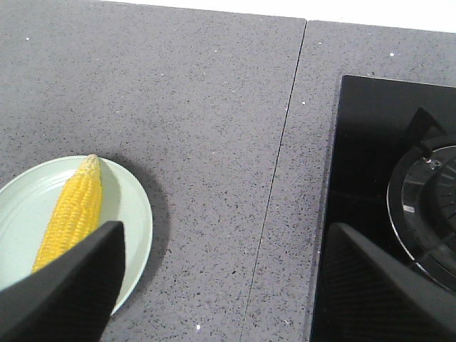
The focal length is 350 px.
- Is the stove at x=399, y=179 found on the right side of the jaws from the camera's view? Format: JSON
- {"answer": true}
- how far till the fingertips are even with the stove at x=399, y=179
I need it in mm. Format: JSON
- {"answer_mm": 239}
